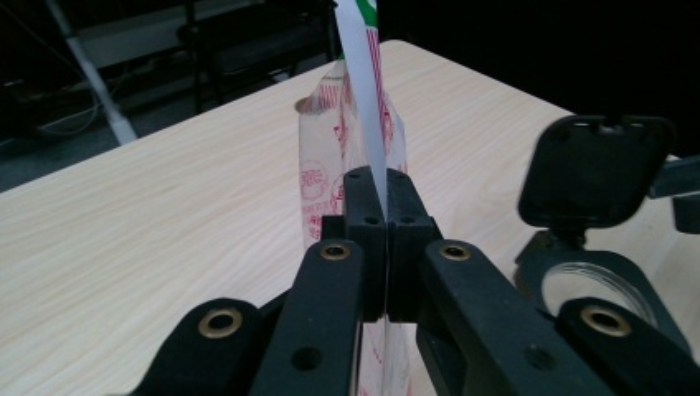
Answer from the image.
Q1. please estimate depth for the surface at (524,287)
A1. Approximately 21.3 cm.

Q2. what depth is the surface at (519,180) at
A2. Approximately 39.0 cm.

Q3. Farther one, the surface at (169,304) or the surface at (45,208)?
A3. The surface at (45,208).

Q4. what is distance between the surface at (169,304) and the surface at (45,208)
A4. Approximately 19.7 cm.

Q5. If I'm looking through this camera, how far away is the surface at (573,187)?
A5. Approximately 21.6 cm.

